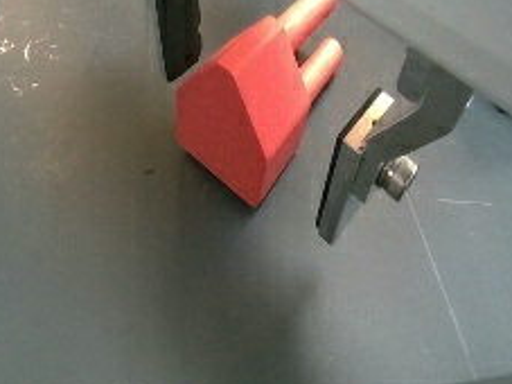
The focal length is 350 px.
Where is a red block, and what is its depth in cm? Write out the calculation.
Pixel: (242, 116)
Edges: (219, 51), (307, 111)
Apparent span = sqrt((307 - 219)^2 + (111 - 51)^2) = 107 px
True span ≈ 4.9 cm
Distance from the camera = focal length * true span / apparent span = 350 * 4.9 / 107 = 16.0 cm
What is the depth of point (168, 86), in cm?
21.1
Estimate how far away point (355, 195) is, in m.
0.13
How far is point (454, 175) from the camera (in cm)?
19.5
